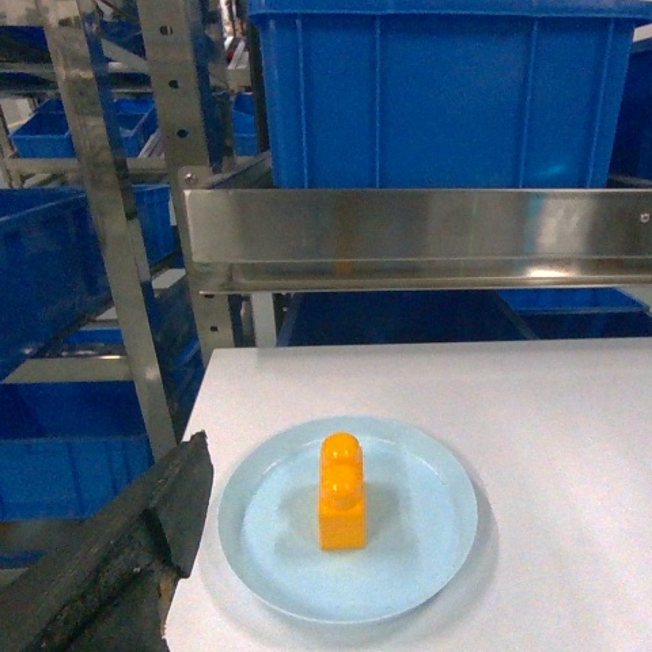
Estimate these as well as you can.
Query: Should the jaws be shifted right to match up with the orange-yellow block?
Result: No
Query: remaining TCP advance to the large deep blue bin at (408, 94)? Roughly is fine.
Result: 445 millimetres
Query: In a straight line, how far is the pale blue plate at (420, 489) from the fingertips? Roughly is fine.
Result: 335 millimetres
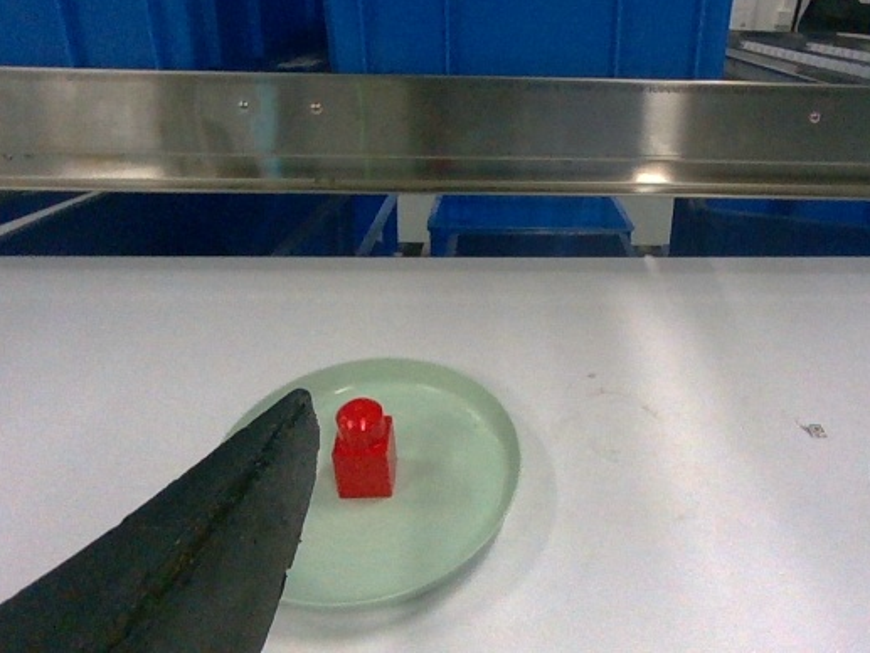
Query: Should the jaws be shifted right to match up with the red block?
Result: No
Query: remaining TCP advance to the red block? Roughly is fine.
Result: 197 millimetres
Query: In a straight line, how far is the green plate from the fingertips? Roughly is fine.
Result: 312 millimetres
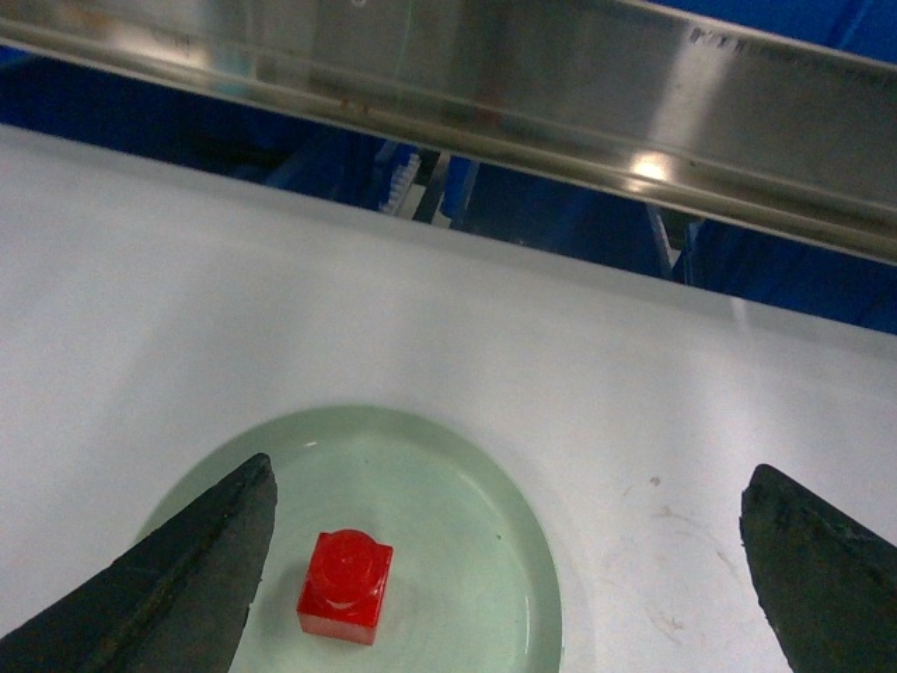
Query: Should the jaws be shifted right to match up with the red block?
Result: No
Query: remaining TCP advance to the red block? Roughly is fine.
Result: 53 millimetres
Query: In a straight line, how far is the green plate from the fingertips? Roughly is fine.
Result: 177 millimetres
